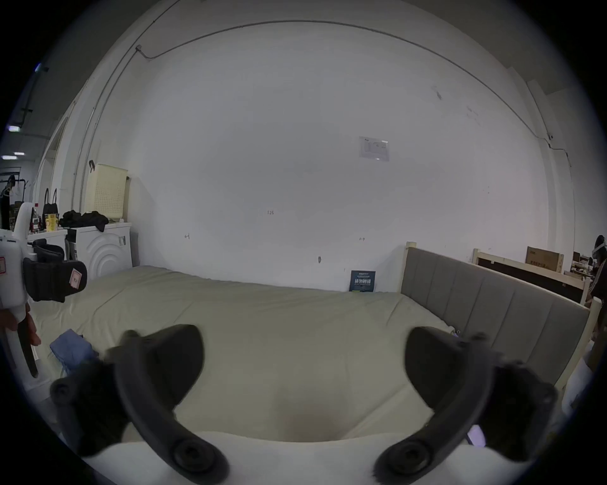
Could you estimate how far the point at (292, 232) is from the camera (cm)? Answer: 116.2
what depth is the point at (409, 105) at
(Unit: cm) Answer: 102.3
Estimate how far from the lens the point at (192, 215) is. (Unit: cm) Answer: 115.6
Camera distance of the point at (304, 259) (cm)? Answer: 118.0
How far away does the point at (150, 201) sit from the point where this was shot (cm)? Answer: 114.7
